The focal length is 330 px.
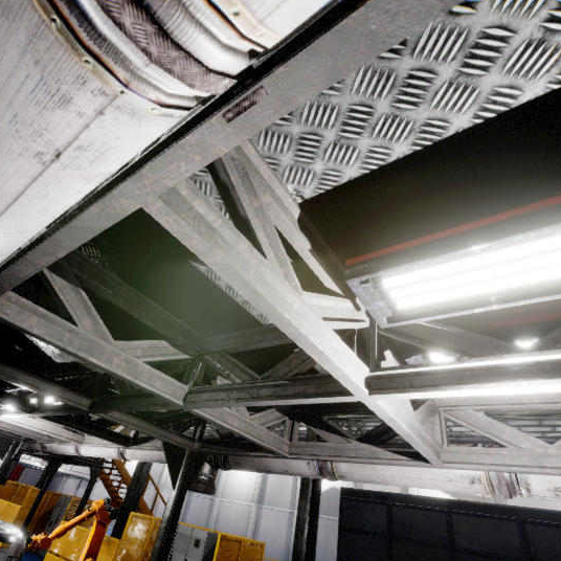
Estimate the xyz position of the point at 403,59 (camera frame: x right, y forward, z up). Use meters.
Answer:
(0.52, 1.48, 0.93)

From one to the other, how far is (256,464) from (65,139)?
521 cm

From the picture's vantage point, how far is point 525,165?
1745 mm

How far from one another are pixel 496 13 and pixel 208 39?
1.24 meters

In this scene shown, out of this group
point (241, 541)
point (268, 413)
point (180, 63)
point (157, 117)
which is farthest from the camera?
point (241, 541)

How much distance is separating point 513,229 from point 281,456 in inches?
166

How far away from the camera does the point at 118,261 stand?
2.95 m

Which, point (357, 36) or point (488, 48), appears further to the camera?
point (488, 48)

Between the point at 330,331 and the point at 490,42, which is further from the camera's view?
the point at 330,331

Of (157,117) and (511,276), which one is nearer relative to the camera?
(157,117)

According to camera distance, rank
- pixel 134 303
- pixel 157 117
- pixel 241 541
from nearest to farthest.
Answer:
pixel 157 117 → pixel 134 303 → pixel 241 541

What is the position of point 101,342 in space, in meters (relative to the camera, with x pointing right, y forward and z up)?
(-1.58, 2.86, -0.55)

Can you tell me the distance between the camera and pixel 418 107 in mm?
1612

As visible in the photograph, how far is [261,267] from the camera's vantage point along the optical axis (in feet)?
5.48

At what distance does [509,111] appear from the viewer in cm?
157

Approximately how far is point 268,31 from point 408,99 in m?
1.11

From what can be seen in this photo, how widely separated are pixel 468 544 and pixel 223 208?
13.5 meters

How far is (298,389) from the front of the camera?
108 inches

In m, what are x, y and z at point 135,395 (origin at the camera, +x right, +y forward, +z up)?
(-1.78, 4.00, -1.42)

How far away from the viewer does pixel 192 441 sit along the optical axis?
18.6 feet

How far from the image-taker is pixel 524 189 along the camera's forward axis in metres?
1.85

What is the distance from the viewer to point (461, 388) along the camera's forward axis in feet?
6.66

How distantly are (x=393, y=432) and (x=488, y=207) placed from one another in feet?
10.1
